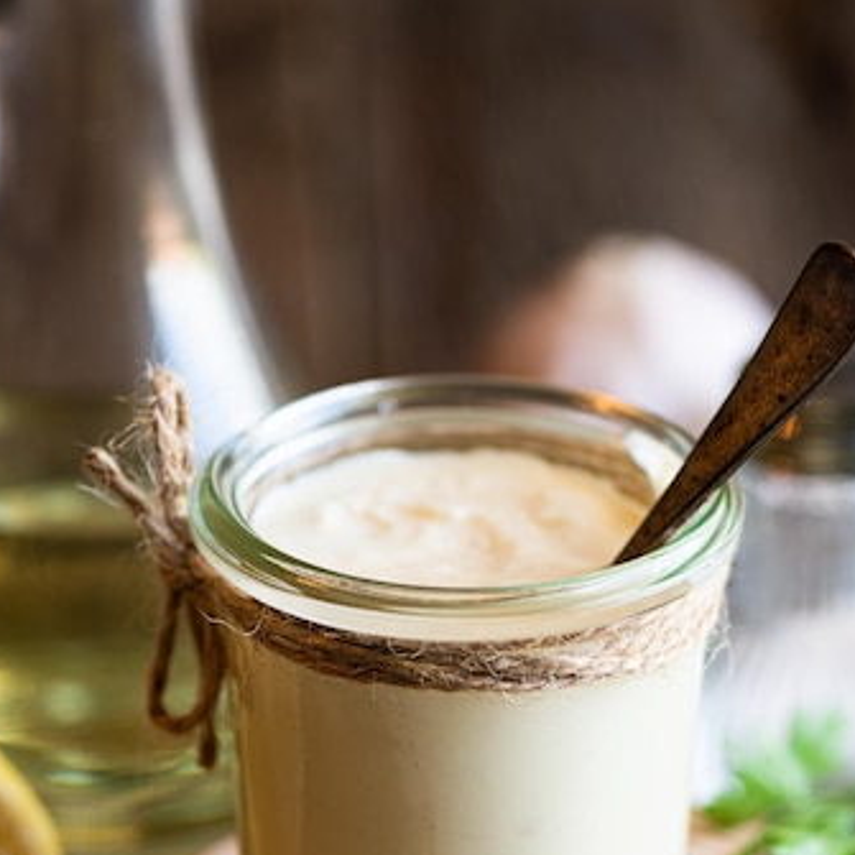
What's the distance from my viewpoint to the twine bow? No need to be exact.
=> 47 centimeters.
Please estimate how far the metal spoon located at <769, 384> lies from the glass jar located at <463, 746>. No need to be exact.
=> 6 centimeters.
From where the camera is, is the spot at <169, 123> the more distant one compared to the metal spoon located at <769, 384>? Write 1 for yes and 0 for no.
=> 1
Say which is more distant from the camera: the spot at <108, 404> or the spot at <396, 618>.
=> The spot at <108, 404>.
